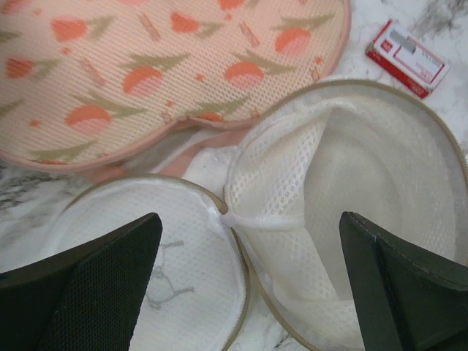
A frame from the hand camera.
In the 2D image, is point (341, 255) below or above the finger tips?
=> below
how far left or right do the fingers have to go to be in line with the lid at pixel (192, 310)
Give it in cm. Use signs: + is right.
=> -5.1
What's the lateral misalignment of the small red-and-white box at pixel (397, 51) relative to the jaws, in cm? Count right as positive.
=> +12.9
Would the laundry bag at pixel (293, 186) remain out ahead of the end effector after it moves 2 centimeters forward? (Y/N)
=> Y
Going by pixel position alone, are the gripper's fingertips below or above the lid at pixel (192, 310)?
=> above
